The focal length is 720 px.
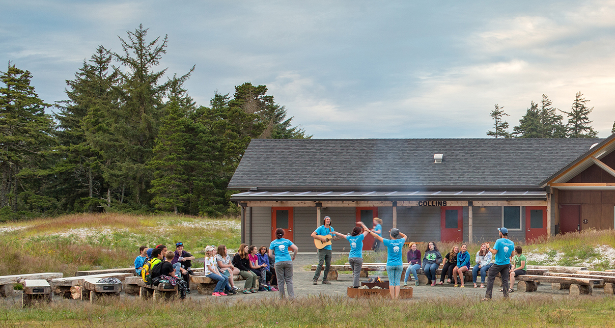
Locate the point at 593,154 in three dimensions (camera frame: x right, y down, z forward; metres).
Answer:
(11.41, -0.37, 27.67)

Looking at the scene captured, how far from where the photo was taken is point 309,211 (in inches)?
1240

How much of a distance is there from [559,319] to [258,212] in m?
22.2

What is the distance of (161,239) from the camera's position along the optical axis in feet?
108

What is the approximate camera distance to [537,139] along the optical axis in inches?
1402

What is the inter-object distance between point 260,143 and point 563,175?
50.0 ft

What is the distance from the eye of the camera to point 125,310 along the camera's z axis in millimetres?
12179

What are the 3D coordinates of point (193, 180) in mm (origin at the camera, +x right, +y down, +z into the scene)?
(-8028, 1145, 52153)

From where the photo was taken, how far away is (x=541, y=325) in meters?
9.89

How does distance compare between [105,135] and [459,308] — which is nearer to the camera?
[459,308]

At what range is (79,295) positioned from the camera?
49.3 ft

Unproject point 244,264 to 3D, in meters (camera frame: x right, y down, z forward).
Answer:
(-1.43, 2.31, 16.86)

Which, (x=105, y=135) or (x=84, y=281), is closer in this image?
(x=84, y=281)

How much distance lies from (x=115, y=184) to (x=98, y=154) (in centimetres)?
347

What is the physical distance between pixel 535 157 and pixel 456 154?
3.75 m

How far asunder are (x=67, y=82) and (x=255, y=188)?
1639 inches

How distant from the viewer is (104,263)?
22506 mm

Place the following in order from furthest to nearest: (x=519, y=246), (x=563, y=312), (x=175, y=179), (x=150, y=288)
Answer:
(x=175, y=179)
(x=519, y=246)
(x=150, y=288)
(x=563, y=312)

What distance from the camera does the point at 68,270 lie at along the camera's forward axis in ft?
65.7

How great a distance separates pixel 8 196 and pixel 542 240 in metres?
47.7

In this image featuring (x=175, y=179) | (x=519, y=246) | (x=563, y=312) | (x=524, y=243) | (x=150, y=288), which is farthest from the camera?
(x=175, y=179)

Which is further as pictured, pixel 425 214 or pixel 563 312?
pixel 425 214

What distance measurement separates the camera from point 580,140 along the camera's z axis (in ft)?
114
